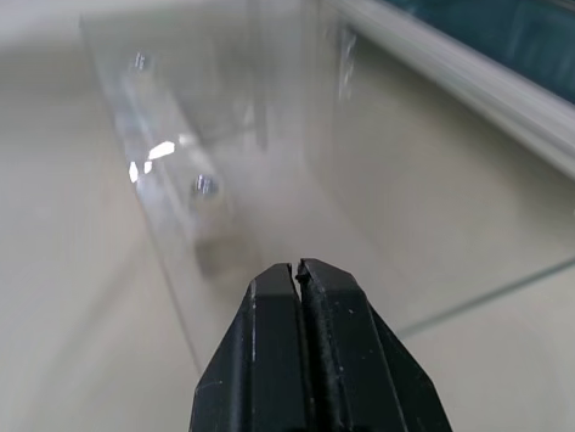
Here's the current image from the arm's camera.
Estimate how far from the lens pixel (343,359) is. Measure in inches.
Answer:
2.5 inches or so.
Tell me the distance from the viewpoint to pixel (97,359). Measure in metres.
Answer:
Its depth is about 0.160 metres.
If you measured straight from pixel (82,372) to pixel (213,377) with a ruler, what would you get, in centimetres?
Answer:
Around 11.3 centimetres.
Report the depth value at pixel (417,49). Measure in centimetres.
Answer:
It's about 23.8 centimetres away.
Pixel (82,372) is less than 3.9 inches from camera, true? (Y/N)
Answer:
N
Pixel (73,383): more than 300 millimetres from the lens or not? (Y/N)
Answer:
N
